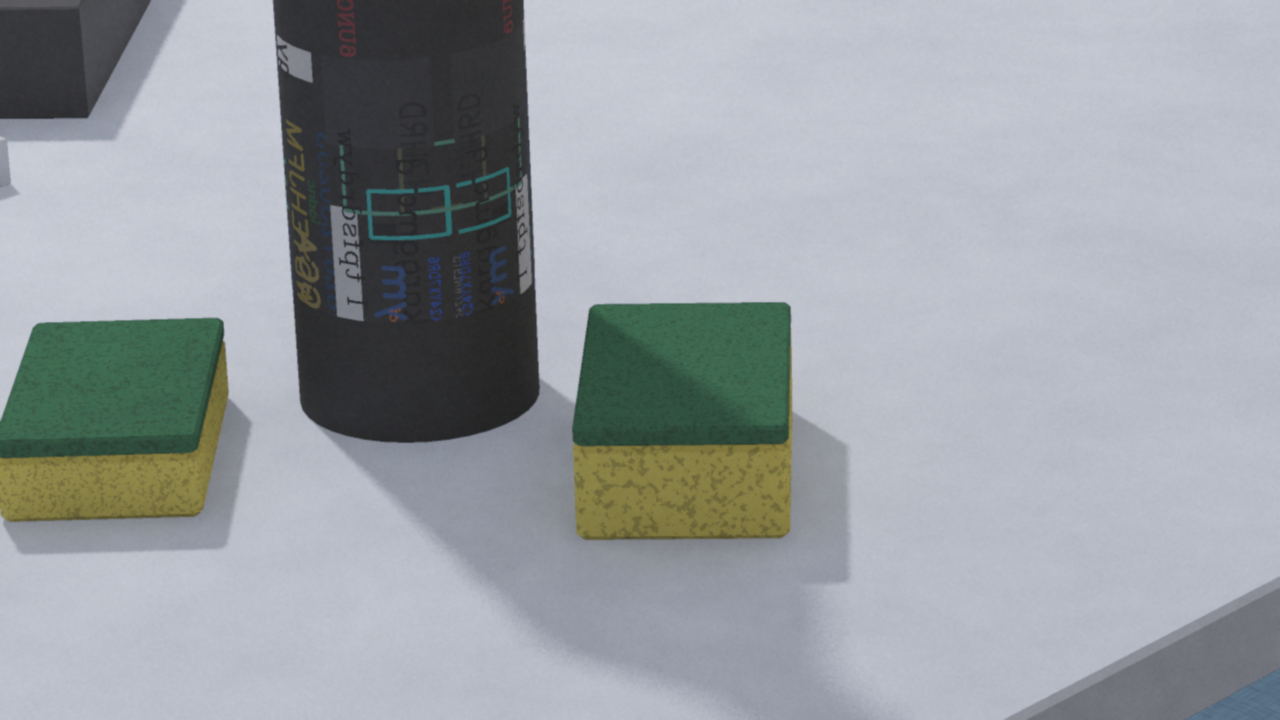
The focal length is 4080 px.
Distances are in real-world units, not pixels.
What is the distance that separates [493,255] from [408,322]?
3.3cm

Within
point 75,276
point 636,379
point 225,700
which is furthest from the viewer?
point 75,276

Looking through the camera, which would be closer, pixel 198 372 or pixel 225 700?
pixel 225 700

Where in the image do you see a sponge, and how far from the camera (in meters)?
(684,422), 1.174 meters

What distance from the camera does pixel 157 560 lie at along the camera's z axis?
118.4 cm

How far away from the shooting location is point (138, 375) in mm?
1242

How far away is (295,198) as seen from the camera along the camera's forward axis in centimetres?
124.6

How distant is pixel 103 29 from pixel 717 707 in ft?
1.886

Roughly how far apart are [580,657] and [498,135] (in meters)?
0.189

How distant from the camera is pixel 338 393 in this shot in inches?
49.53

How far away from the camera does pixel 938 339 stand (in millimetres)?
1320

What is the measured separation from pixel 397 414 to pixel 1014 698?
0.819ft

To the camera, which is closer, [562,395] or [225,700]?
[225,700]

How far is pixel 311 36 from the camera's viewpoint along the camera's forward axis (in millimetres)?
1214

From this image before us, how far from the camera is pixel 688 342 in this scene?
4.033 feet

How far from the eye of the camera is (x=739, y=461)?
3.853ft

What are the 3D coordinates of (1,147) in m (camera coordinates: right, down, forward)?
(-0.230, -0.077, 1.471)

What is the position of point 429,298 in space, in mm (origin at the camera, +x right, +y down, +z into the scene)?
(-64, -19, 1238)
